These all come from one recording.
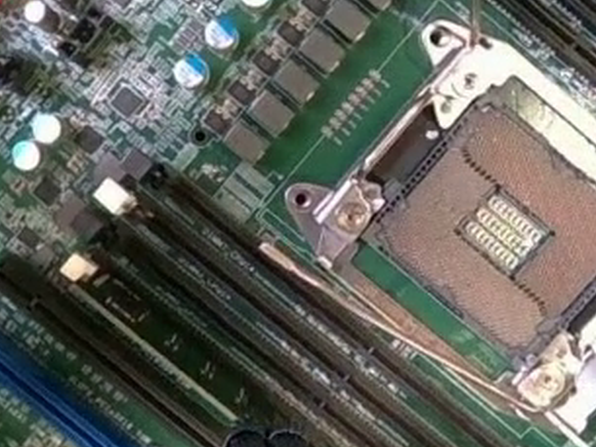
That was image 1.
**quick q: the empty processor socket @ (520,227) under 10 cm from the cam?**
no

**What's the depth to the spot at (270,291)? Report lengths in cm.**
21.4 cm

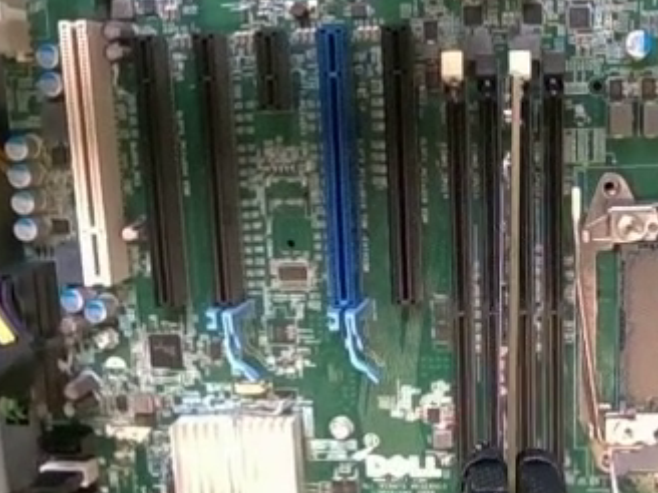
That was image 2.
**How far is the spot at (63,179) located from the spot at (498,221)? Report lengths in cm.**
14.9 cm

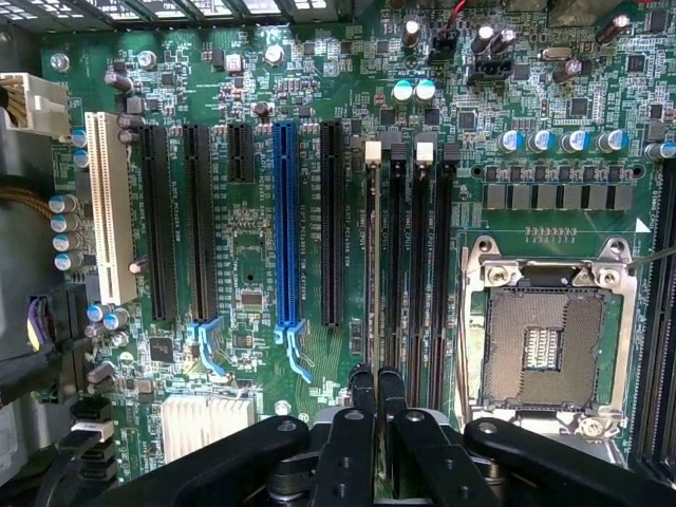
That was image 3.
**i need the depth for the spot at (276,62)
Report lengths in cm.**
18.0 cm

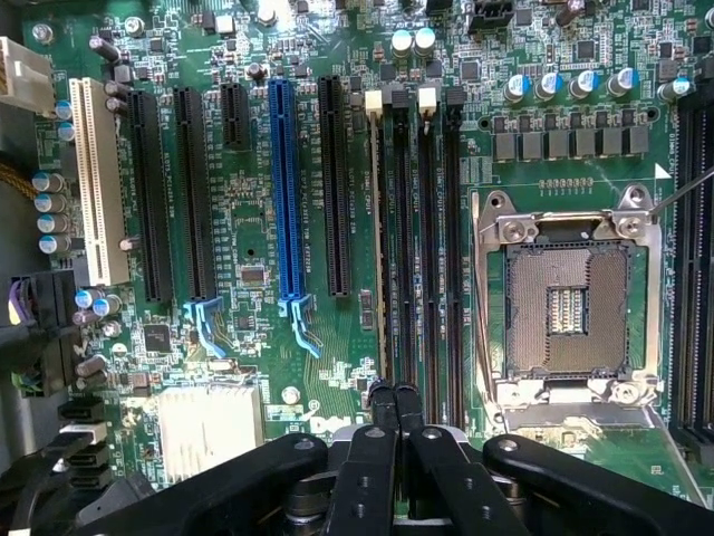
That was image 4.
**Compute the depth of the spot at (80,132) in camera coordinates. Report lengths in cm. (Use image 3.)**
18.6 cm

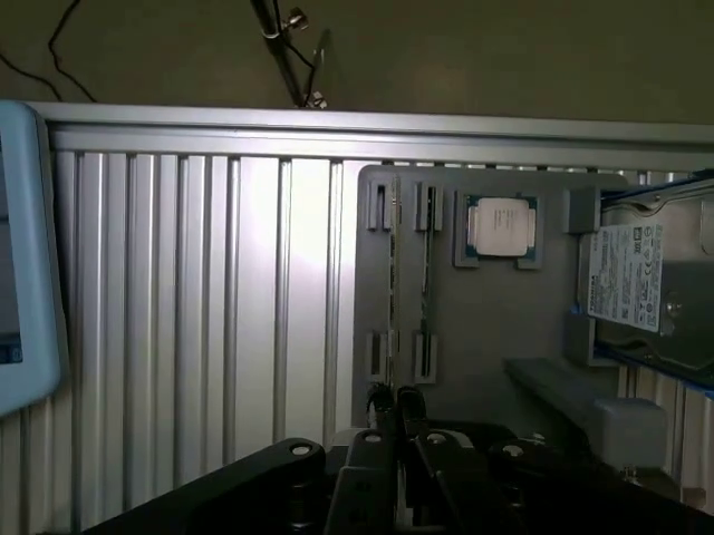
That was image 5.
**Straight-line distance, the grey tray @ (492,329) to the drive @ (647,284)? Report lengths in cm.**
11.2 cm

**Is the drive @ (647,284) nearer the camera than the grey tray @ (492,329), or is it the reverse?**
the drive

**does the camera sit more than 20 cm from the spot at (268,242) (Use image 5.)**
yes

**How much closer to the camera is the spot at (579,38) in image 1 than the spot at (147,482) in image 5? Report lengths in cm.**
13.6 cm

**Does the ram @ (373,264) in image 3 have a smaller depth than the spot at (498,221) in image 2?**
yes

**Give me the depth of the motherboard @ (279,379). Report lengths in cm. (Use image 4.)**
20.0 cm

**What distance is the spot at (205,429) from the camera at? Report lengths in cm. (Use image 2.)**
27.9 cm

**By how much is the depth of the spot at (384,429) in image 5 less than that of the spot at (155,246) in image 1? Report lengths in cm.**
9.3 cm

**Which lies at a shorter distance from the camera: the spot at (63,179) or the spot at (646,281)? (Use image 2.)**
the spot at (646,281)

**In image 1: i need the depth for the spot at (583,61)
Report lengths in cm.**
20.6 cm

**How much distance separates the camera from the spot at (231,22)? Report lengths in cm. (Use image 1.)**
19.9 cm

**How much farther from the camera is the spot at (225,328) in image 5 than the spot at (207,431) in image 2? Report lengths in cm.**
6.2 cm

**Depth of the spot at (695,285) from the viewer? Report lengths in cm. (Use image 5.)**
21.3 cm

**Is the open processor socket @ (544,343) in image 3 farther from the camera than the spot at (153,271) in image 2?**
no

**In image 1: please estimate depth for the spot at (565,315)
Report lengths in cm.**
21.5 cm

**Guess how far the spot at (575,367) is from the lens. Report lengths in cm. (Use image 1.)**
21.6 cm

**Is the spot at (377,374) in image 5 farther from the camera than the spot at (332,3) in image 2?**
yes

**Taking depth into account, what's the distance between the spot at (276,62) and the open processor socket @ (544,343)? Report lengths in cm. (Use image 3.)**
17.4 cm

